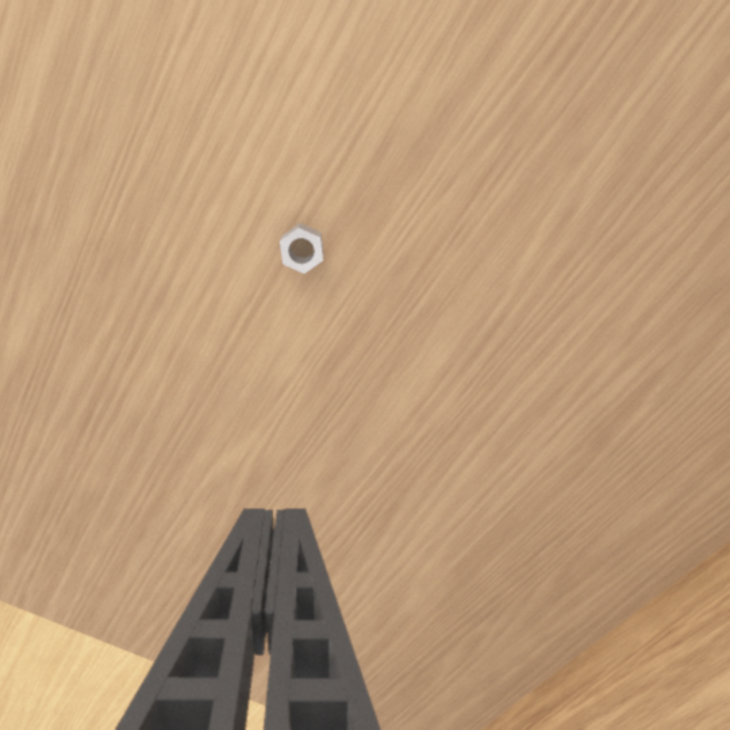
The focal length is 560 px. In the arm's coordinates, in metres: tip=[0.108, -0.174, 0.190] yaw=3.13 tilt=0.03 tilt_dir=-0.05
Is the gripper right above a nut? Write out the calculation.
Nut: pixel (299, 261)
Where the gripper would land: (326, 211)
Error right in the picture ≈ -0.018 m
Error up in the picture ≈ -0.030 m
Picture right, in the arm's axes = (cos(yaw), sin(yaw)) = (cos(3.13), sin(3.13)) = (-1.000, 0.012)
Picture up, in the arm's axes = (-sin(yaw), cos(yaw)) = (-0.012, -1.000)
Move = error right × picture right + error up × picture up = -0.018 × (-1.000, 0.012) + (-0.030) × (-0.012, -1.000) = (0.018, 0.030) m
Target = tip + move = (0.108, -0.174) + (0.018, 0.030) = (0.126, -0.144) m
Length of the move = √(0.018² + 0.030²) = 0.035 m
Lined up (within 0.02 m)? 0.035 ≥ 0.02, so no
